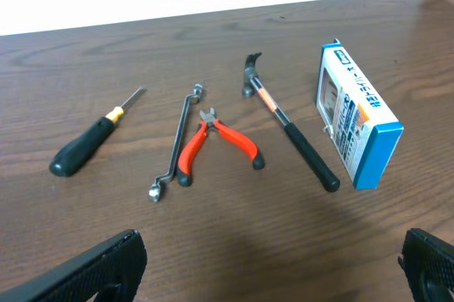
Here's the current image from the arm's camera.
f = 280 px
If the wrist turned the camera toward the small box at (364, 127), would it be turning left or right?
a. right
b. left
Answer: a
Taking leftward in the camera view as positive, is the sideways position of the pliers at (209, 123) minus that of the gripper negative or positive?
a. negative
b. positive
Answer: b
